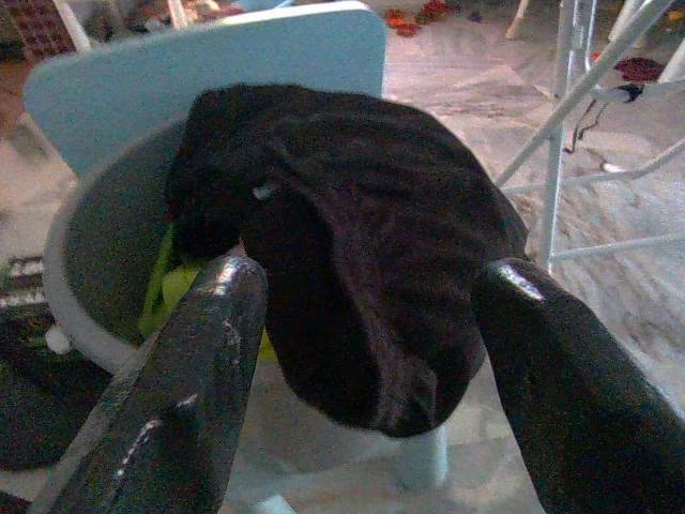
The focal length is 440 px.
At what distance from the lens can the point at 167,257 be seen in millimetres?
383

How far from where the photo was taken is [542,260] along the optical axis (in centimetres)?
87.3

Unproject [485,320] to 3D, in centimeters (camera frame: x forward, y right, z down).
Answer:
(9.8, 3.2, 1.4)

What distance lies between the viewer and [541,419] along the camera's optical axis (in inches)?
2.91

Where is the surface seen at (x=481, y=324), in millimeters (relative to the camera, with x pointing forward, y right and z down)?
(101, 32, 16)

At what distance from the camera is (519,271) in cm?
9.0

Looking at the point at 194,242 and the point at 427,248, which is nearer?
the point at 427,248

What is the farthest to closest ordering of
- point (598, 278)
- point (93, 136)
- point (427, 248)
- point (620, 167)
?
point (620, 167) → point (598, 278) → point (93, 136) → point (427, 248)

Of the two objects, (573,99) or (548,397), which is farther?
(573,99)

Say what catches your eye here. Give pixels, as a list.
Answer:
- black garment (353, 237)

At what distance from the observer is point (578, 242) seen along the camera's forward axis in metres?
1.053

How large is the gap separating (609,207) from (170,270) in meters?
1.139

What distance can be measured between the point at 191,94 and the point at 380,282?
1.161 feet

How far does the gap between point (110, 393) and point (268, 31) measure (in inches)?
18.76

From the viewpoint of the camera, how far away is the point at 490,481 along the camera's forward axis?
28.20 inches

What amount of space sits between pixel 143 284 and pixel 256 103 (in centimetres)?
20.1

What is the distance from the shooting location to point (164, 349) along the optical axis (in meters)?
0.065

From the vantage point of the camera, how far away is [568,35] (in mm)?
715
